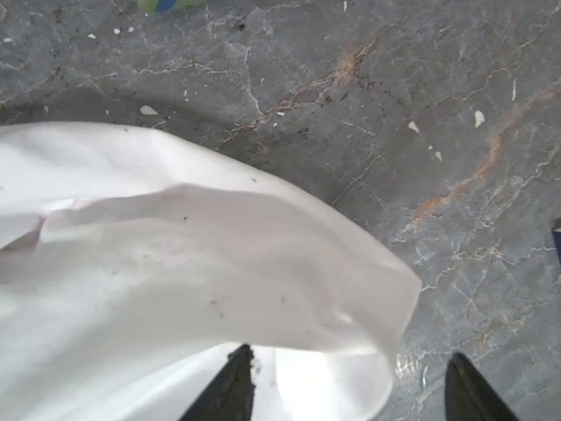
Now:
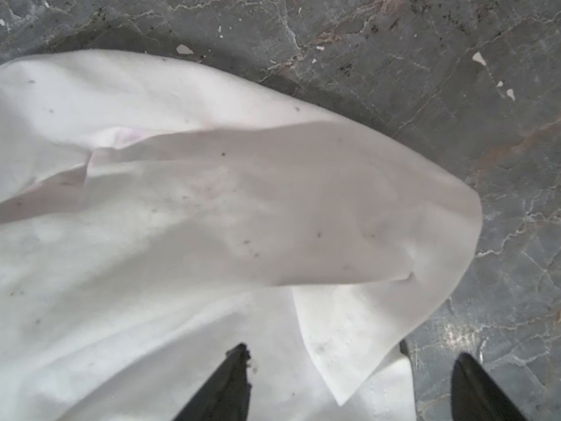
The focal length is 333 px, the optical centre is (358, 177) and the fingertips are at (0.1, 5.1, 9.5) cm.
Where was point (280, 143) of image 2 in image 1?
[240, 209]
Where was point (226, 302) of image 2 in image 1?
[194, 360]
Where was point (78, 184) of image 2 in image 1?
[28, 250]
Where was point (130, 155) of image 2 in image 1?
[87, 217]
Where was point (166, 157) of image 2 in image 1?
[126, 218]
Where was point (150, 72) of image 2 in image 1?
[110, 144]
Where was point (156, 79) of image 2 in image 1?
[118, 150]
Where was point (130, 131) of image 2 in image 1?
[88, 199]
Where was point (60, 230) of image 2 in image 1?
[13, 304]
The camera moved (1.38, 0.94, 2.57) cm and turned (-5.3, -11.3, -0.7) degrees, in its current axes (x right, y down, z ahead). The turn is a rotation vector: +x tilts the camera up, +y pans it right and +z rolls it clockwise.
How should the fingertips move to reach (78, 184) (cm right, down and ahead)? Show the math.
In image 1: (28, 250)
Lens distortion: small
Corrected for the turn = (28, 250) rotated by (5.3, 11.3, 0.7) degrees = (141, 207)
Disparity in x = 141 - 78 = 63 px
Pixels from centre = 141 - 358 = -217 px
Depth = (focal length · move right - pixels from centre · move ahead) / disparity = (333 · 1.38 - (-217) · 2.57) / 63 = (459.54 - (-557.69)) / 63 = 1017.23 / 63 = 16.1 cm
Right of the camera = (x - centre x) · depth / focal length = (78 - 358) · 16.1 / 333 = -13.5 cm
Down from the camera = (y - centre y) · depth / focal length = (184 - 177) · 16.1 / 333 = 0.3 cm
From the fingertips = (right, down, depth) - fingertips = (-13.5, 0.3, 16.1) - (0.1, 5.1, 9.5) = (-13.6, -4.8, 6.6) cm
If I closed now, would that point be between the fingertips? no
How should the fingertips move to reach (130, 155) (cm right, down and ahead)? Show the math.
In image 1: (87, 217)
Lens distortion: small
Corrected for the turn = (87, 217) rotated by (5.3, 11.3, 0.7) degrees = (183, 180)
Disparity in x = 183 - 130 = 53 px
Pixels from centre = 183 - 358 = -175 px
Depth = (focal length · move right - pixels from centre · move ahead) / disparity = (333 · 1.38 - (-175) · 2.57) / 53 = (459.54 - (-449.75)) / 53 = 909.29 / 53 = 17.2 cm
Right of the camera = (x - centre x) · depth / focal length = (130 - 358) · 17.2 / 333 = -11.8 cm
Down from the camera = (y - centre y) · depth / focal length = (155 - 177) · 17.2 / 333 = -1.1 cm
From the fingertips = (right, down, depth) - fingertips = (-11.8, -1.1, 17.2) - (0.1, 5.1, 9.5) = (-11.9, -6.2, 7.7) cm
If I closed now, would that point be between the fingertips? no
